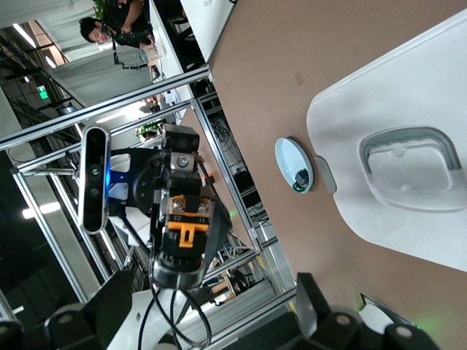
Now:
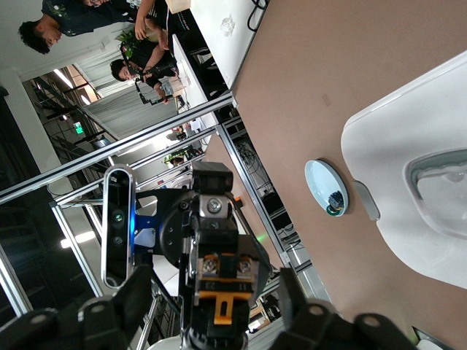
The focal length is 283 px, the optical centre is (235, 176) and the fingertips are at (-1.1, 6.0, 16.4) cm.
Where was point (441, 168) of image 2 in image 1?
[388, 144]
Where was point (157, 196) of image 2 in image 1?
[130, 154]
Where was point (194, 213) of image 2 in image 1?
[166, 166]
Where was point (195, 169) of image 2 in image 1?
[168, 131]
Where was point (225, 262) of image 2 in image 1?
[189, 201]
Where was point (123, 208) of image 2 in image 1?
[99, 163]
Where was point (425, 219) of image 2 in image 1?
[373, 191]
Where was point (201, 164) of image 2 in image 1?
[173, 127]
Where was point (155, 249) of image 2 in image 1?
[127, 201]
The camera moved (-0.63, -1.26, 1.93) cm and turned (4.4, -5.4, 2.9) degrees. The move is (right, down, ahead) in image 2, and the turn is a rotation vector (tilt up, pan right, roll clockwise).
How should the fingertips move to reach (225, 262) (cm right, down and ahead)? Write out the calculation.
Match in image 1: (189, 201)
Lens distortion: small
With the camera's turn undone = (189, 201) rotated by (-4.4, 5.4, -2.9) degrees = (218, 224)
Disparity in y = 224 - 262 = -38 px
Pixels from centre = 224 - 176 = 48 px
Depth = (focal length * move down - pixels from centre * move ahead) / disparity = (283 * (-1.26) - 48 * 1.93) / (-38) = (-356.58 - 92.64) / (-38) = -449.22 / (-38) = 11.8 cm
Right of the camera = (x - centre x) * depth / focal length = (225 - 235) * 11.8 / 283 = -0.4 cm
Down from the camera = (y - centre y) * depth / focal length = (262 - 176) * 11.8 / 283 = 3.6 cm
Offset = (right, down, depth) - fingertips = (-0.4, 3.6, 11.8) - (-1.1, 6.0, 16.4) = (0.7, -2.4, -4.6) cm
Would the fingertips close on that exact spot? no
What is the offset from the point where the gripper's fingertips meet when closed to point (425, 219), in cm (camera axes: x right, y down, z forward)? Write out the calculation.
Match in image 1: (373, 191)
Lens distortion: small, but the point shifts too little to triangulate reliably
Depth: about 31.3 cm
Right of the camera: about 21.3 cm
Down from the camera: about 4.8 cm
Offset = (right, down, depth) - fingertips = (21.3, 4.8, 31.3) - (-1.1, 6.0, 16.4) = (22.4, -1.2, 14.9) cm
Would the fingertips close on that exact spot? no
